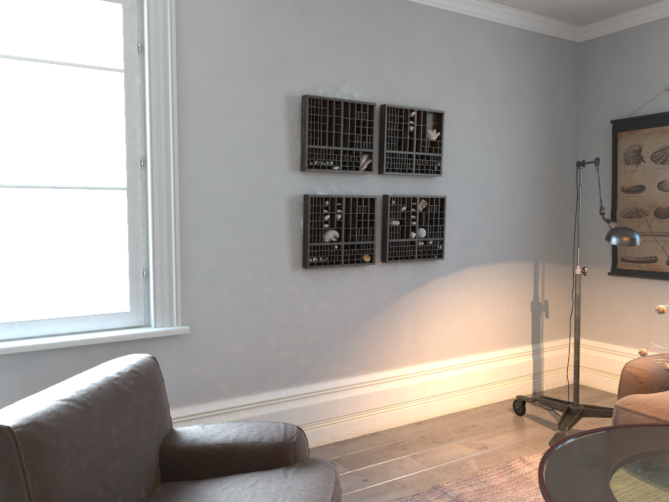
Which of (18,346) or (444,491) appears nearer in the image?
(18,346)

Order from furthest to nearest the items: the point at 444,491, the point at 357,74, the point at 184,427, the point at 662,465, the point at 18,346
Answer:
the point at 357,74, the point at 444,491, the point at 18,346, the point at 184,427, the point at 662,465

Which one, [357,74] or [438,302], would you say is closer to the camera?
[357,74]

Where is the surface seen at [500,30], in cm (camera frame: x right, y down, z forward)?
(115, -151, 403)

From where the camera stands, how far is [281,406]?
3.21 m

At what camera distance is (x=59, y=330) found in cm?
266

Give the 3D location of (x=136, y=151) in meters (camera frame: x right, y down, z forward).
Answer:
(-0.96, -0.46, 2.81)

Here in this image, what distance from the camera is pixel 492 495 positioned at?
2656 mm

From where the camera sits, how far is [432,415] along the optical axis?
12.4 ft

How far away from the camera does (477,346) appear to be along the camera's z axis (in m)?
4.04

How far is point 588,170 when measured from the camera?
4.45 meters

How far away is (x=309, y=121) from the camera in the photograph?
320 centimetres

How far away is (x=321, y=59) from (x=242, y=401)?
1.94m

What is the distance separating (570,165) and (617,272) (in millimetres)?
894

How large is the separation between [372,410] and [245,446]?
5.29 ft

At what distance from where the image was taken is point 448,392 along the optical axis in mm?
3848

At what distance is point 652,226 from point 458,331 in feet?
5.03

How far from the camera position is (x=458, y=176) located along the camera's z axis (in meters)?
3.87

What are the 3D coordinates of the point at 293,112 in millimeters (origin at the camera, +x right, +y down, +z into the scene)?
(-226, -748, 3207)

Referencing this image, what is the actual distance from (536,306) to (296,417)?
211 centimetres

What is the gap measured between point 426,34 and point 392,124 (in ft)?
2.26

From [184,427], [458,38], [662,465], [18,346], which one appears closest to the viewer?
[662,465]
